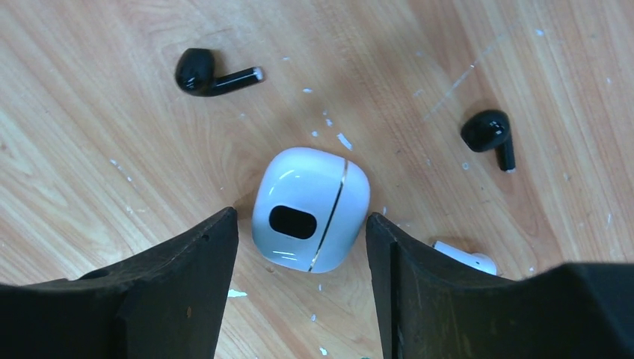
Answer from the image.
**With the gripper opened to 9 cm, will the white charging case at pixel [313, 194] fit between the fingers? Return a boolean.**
true

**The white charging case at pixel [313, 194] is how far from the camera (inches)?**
4.8

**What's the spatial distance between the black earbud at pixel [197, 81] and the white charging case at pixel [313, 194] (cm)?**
6.1

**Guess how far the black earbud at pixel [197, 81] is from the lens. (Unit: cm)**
11.9

